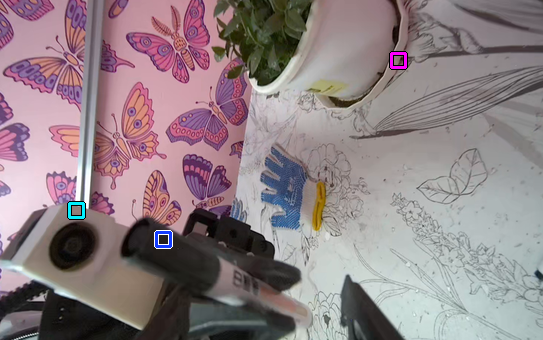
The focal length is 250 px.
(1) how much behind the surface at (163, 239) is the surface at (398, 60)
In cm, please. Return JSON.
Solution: {"result_cm": 22.0}
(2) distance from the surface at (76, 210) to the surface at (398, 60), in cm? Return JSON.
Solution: {"result_cm": 33.6}
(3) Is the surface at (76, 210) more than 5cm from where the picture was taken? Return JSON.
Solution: {"result": true}
